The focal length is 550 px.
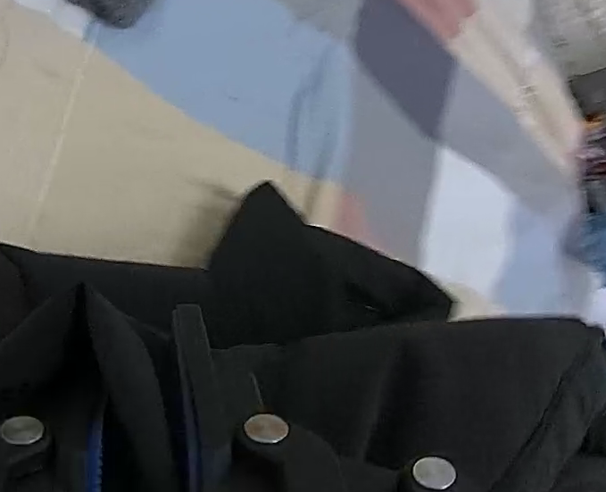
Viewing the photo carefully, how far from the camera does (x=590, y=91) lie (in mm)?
1369

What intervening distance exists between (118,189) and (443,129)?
459 mm

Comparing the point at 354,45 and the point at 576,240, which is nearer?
the point at 354,45

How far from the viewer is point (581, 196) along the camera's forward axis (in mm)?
1058

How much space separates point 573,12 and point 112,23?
1.187m

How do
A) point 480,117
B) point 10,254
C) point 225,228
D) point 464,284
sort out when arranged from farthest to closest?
point 480,117
point 464,284
point 225,228
point 10,254

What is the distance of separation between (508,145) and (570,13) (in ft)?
2.088

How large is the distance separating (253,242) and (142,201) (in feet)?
0.260

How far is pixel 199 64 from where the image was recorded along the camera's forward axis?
0.401m

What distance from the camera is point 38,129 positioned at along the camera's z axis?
0.298 meters

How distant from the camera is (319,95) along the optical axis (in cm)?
49.0

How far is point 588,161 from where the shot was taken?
1539 mm

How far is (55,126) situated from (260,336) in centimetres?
18.2

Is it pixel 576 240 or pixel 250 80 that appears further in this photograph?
pixel 576 240

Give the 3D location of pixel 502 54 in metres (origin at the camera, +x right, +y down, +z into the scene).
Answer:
(0.338, -0.287, 0.813)

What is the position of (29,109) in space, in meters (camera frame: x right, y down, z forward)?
(-0.163, -0.082, 0.294)

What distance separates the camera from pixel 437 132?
65.8cm

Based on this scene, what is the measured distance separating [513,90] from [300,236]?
61.2 cm

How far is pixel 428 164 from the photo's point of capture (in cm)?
63.1

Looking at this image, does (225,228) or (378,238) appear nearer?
(225,228)

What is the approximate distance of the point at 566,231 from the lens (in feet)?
3.120

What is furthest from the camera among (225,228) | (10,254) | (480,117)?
(480,117)

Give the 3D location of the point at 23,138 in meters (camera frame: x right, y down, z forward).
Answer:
(-0.163, -0.062, 0.289)
